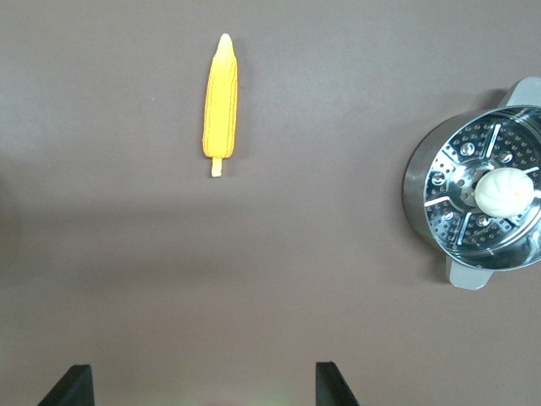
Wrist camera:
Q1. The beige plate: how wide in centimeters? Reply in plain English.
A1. I'd need a view that shows the beige plate, and this one doesn't.

Q2. Give a pixel on the corn, and its distance along the optical axis in centimeters.
A2. (221, 90), 55.8 centimetres

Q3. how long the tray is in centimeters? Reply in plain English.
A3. I'd need a view that shows the tray, and this one doesn't.

